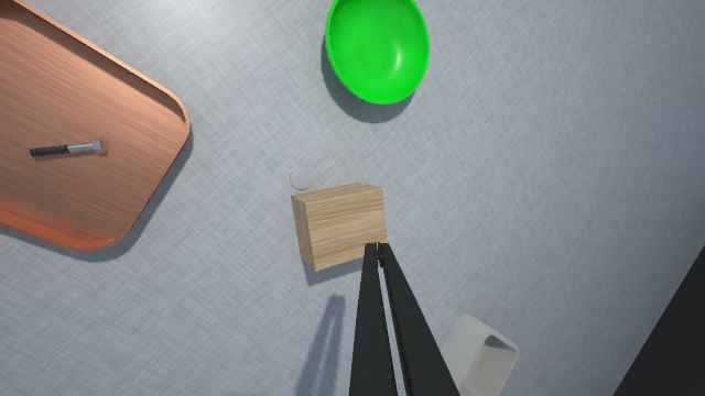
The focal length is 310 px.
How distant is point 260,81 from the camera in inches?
10.20

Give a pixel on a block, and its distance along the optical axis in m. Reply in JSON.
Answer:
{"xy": [338, 223], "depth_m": 0.256}

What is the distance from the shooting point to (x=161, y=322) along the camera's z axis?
0.829ft

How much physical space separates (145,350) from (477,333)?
337mm

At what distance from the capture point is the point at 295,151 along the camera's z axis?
279 millimetres

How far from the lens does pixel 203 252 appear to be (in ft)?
0.848

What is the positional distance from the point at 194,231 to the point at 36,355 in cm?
13.2

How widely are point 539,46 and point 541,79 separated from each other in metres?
0.040

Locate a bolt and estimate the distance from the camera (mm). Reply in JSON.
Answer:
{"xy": [67, 149], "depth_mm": 205}

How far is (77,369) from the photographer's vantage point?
23.3 centimetres

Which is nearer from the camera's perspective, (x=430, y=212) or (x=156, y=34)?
(x=156, y=34)

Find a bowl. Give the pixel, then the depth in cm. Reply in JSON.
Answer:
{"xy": [378, 47], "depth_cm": 29.5}

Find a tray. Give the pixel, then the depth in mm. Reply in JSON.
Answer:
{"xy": [74, 110], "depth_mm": 209}

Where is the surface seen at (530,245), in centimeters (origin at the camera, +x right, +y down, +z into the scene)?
(25.0, 6.7, 43.8)

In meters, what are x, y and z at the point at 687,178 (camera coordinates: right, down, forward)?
(0.665, -0.038, 0.617)

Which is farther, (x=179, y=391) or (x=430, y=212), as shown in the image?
(x=430, y=212)

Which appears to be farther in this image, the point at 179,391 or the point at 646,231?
the point at 646,231

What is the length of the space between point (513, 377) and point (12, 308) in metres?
0.570

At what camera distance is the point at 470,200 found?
378 millimetres

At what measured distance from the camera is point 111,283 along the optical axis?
234 millimetres

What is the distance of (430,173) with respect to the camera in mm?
346
